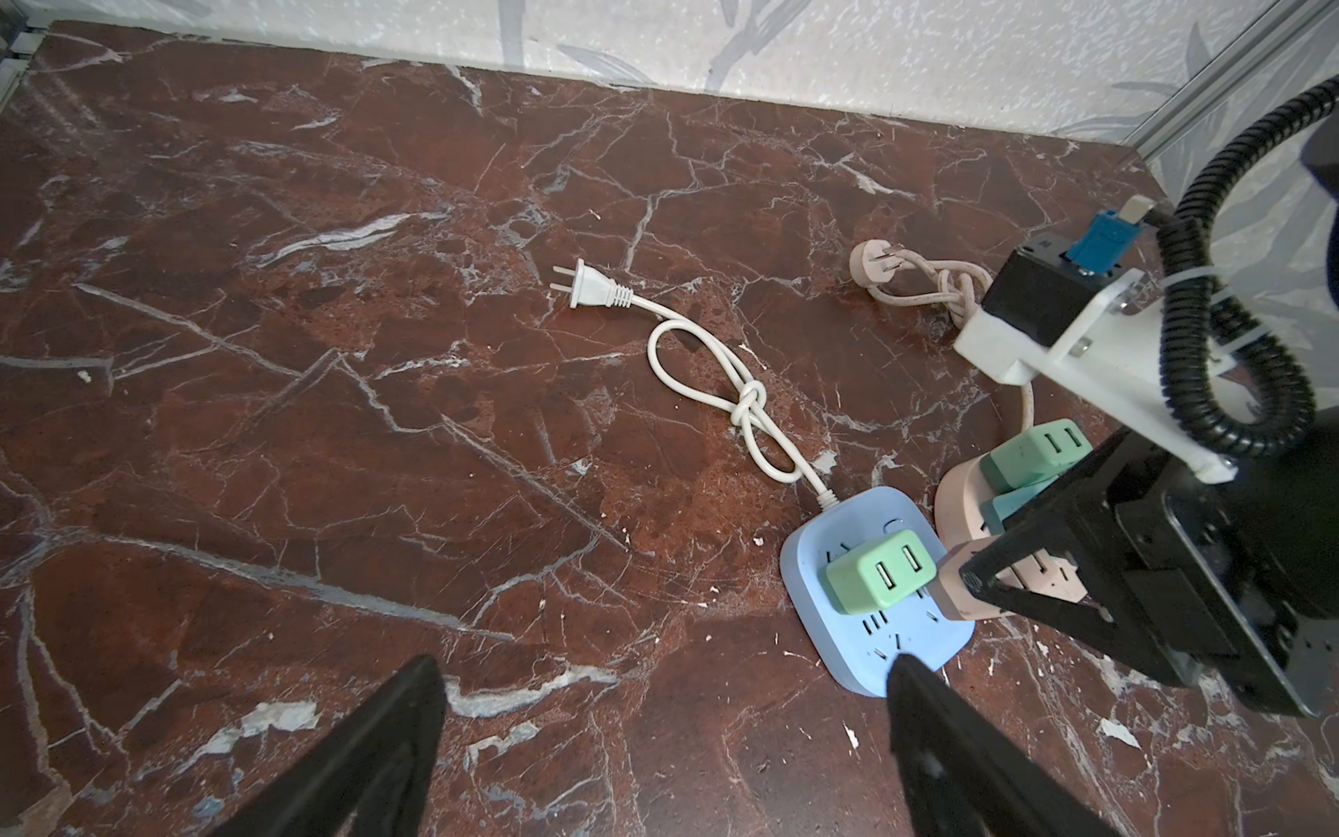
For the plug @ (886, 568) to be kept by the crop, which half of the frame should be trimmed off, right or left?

left

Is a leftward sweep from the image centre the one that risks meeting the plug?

no

